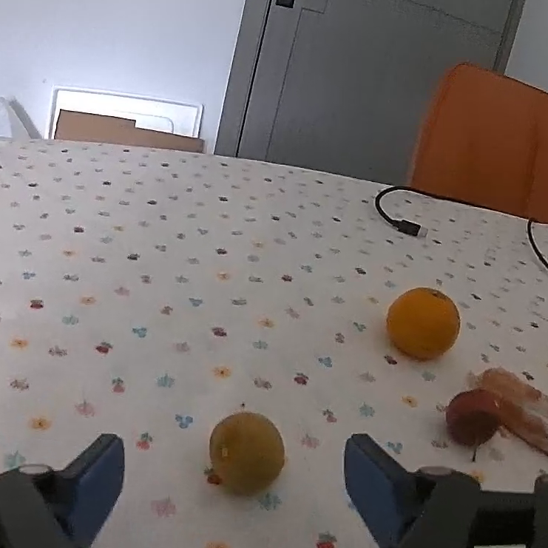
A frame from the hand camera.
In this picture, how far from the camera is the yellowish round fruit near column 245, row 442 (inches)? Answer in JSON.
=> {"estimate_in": 7.1}
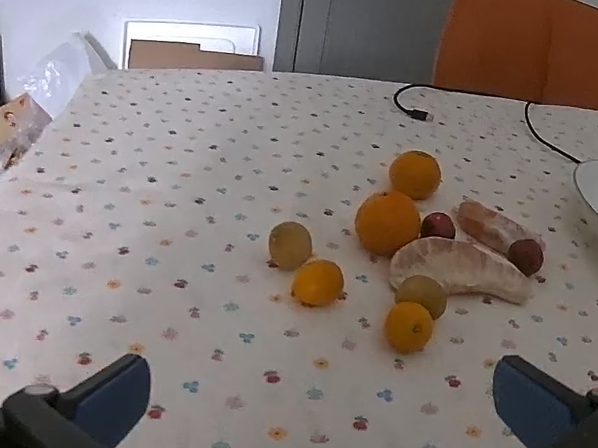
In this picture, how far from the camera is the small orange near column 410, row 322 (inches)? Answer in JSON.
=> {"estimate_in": 10.2}
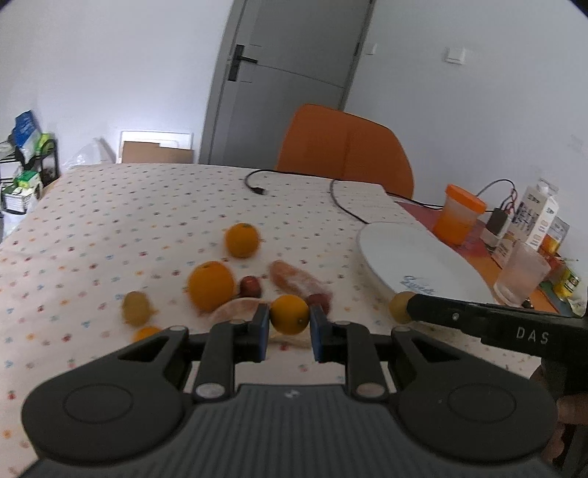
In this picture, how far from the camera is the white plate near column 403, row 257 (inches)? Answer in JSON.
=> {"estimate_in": 14.5}
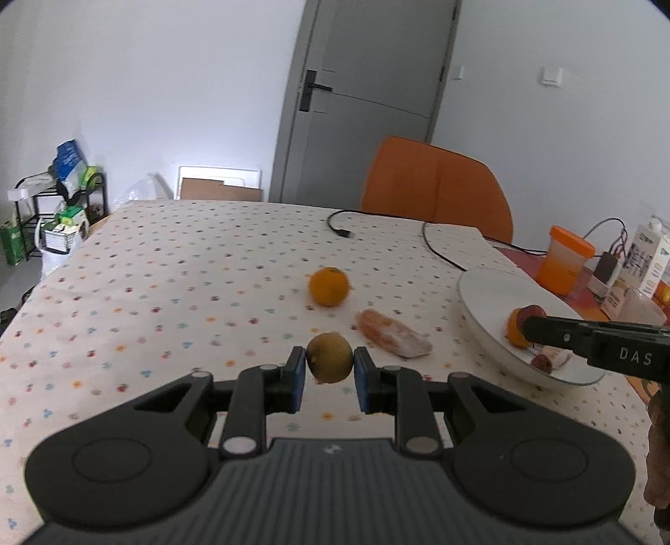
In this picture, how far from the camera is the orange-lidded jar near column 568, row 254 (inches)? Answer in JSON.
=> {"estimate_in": 17.3}
